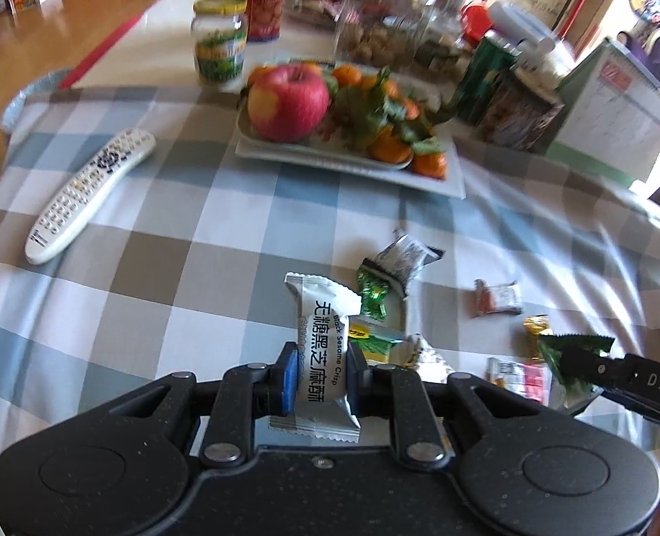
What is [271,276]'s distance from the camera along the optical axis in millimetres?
289

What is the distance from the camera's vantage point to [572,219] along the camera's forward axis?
0.386 m

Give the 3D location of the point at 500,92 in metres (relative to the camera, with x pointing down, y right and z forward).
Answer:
(-0.224, 0.218, 0.359)

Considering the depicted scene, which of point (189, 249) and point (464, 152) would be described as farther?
point (464, 152)

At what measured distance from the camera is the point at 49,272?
244mm

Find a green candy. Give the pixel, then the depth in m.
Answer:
[373, 293], 0.280 m

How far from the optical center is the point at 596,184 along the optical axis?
370 mm

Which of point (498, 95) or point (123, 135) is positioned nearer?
point (123, 135)

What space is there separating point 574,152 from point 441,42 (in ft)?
0.874

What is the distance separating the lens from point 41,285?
9.34 inches

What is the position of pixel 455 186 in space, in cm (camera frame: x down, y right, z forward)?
(-8.9, 13.8, 35.3)

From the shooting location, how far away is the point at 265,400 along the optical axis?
0.320 feet

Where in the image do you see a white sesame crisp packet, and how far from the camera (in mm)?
(323,339), 127 mm

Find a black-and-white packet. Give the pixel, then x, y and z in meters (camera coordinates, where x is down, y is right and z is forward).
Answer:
[403, 258], at (-0.008, 0.061, 0.284)

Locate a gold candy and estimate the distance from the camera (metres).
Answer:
(535, 325), 0.301 metres

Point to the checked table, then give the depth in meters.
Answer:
(138, 293), 0.258 meters

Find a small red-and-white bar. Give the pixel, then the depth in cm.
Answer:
[495, 297], 30.5 cm

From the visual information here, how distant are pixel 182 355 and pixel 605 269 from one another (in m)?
0.514

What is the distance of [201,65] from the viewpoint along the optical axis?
356 mm

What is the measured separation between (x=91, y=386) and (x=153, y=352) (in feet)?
0.209

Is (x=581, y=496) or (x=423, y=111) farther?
(x=423, y=111)

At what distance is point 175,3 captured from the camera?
1.723 feet

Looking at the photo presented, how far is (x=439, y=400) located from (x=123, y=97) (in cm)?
48.4
